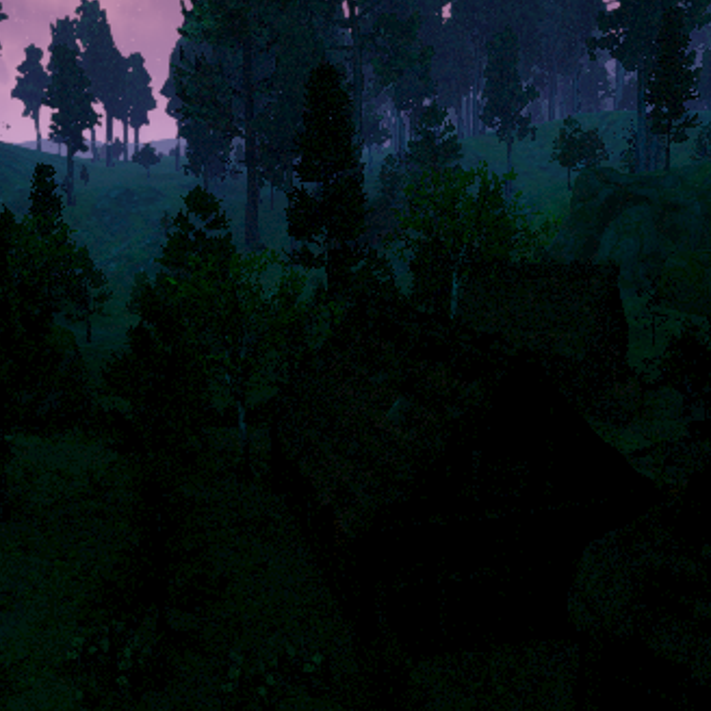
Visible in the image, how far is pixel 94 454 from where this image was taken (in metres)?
34.3

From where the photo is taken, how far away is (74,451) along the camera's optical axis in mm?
34578

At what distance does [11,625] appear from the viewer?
1966 cm

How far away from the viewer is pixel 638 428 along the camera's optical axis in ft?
128

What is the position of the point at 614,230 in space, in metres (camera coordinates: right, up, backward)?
(24.48, 12.54, -72.06)

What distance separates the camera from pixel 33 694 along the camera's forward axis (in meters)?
17.1

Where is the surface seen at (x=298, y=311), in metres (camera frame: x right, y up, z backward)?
(-2.77, 2.06, -30.69)

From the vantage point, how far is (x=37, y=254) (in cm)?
4609

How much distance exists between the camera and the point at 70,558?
2237 cm

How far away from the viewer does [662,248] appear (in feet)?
235

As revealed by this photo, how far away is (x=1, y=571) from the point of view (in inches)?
850

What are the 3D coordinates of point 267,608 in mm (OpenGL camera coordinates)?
(-2814, -7489, -21165)
